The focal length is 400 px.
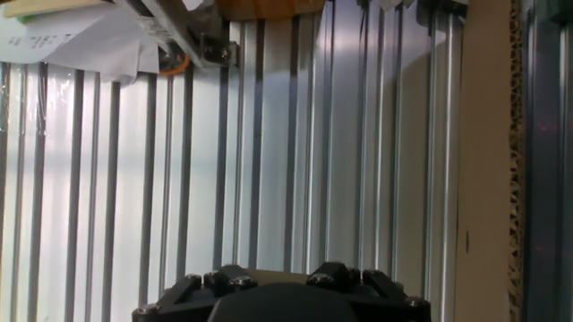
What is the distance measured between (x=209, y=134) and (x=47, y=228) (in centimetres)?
20.5

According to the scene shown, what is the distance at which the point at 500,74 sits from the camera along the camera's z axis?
0.806 feet

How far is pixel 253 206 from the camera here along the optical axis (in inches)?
18.18

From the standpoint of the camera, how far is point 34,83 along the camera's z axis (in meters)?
0.450

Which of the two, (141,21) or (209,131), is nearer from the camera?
(141,21)

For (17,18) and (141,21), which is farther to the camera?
(17,18)

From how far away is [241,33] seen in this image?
0.463m

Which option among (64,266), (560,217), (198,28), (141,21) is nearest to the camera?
(141,21)

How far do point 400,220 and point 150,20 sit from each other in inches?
13.23

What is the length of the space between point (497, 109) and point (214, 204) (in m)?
0.309

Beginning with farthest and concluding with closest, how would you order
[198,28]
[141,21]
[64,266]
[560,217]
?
[560,217]
[64,266]
[198,28]
[141,21]

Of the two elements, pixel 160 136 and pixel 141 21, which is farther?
pixel 160 136

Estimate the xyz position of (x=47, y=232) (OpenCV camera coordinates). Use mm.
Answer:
(-267, 82, 449)

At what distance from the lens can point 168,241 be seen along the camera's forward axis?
45.6 centimetres

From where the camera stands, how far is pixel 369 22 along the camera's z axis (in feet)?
1.542

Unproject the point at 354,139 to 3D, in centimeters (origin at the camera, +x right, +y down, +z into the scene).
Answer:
(7.5, -2.1, 46.8)

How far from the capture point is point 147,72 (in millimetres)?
457

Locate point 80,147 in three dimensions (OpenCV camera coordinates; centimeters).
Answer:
(-23.3, -1.2, 45.2)

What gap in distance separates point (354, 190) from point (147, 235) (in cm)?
24.0

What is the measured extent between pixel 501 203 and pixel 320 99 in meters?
0.266

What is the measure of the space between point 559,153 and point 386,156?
0.207m

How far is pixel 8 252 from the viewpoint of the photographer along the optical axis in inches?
17.58

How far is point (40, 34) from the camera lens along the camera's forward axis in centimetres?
42.4
